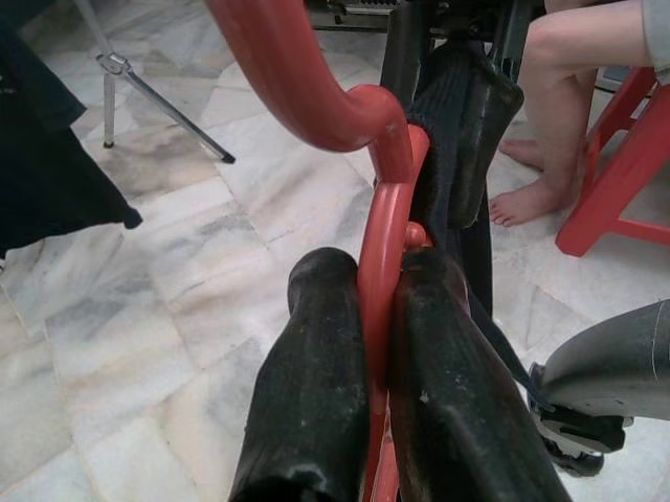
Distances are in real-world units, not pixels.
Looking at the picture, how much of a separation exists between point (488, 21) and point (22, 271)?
1.273 meters

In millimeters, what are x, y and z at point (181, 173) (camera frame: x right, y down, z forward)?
(-437, -237, 1201)

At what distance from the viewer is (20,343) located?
0.957m

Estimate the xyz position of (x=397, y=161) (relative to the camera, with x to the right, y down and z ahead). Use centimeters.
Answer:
(1.2, -1.8, 7.9)

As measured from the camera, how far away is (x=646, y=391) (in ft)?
1.025

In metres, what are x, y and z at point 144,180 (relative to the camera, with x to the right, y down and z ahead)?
(-0.543, -0.217, 1.202)

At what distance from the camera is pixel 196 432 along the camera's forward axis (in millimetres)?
815

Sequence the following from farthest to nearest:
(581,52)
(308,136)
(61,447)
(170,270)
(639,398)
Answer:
(170,270), (61,447), (581,52), (639,398), (308,136)

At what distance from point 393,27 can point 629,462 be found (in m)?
0.855

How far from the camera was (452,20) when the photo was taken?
138 mm

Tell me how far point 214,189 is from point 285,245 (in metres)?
0.289

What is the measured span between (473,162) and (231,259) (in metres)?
0.944

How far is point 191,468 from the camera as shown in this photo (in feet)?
2.569

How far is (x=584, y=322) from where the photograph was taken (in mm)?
839

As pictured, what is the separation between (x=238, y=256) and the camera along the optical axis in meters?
1.023

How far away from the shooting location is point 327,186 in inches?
43.67

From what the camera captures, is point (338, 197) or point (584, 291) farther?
point (338, 197)

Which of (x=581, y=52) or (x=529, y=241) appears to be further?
(x=529, y=241)

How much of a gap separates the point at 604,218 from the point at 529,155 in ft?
0.905

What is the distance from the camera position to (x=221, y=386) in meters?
0.860

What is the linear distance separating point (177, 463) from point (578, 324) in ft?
2.716

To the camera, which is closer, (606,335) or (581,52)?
(606,335)

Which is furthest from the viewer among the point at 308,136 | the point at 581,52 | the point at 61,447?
the point at 61,447
